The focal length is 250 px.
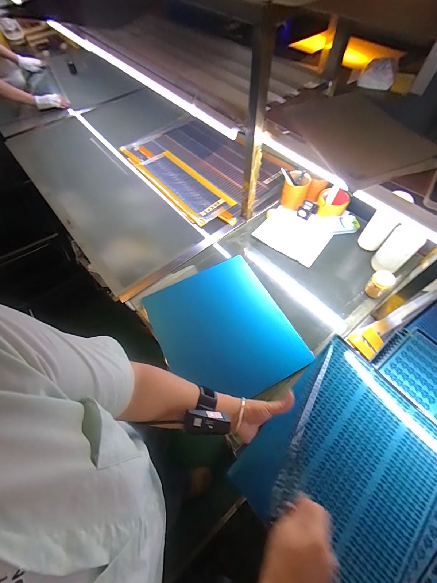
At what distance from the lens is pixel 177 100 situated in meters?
0.754

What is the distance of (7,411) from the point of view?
17.6 centimetres

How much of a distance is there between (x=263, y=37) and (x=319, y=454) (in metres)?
0.818

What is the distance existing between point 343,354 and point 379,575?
1.217 ft

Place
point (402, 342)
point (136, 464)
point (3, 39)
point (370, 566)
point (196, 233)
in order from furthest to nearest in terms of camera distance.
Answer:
1. point (3, 39)
2. point (196, 233)
3. point (402, 342)
4. point (370, 566)
5. point (136, 464)

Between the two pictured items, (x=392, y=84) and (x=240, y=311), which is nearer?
(x=240, y=311)

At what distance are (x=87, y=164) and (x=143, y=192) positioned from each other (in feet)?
1.084

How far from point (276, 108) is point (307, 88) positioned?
0.145 m

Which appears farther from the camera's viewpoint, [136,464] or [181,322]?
[181,322]

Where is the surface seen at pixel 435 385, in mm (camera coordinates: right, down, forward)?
(505, 218, 583)

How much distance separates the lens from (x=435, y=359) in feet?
2.002

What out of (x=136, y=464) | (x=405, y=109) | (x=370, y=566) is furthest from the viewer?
(x=405, y=109)

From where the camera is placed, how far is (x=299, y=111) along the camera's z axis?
2.095 ft

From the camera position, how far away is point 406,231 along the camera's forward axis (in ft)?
2.159

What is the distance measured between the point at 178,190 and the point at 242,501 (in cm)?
117.4

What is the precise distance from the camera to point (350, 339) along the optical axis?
65.7cm

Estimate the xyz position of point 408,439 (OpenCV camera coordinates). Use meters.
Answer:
(0.394, 0.306, 0.519)

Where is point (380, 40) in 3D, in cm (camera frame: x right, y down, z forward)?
(76.0, -117.9, 117.7)

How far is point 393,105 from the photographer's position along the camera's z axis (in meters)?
1.279

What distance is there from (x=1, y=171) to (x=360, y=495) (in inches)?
71.19

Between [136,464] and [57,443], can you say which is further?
[136,464]

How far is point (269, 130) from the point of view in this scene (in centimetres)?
64.8

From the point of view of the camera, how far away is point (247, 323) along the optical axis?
27.91 inches
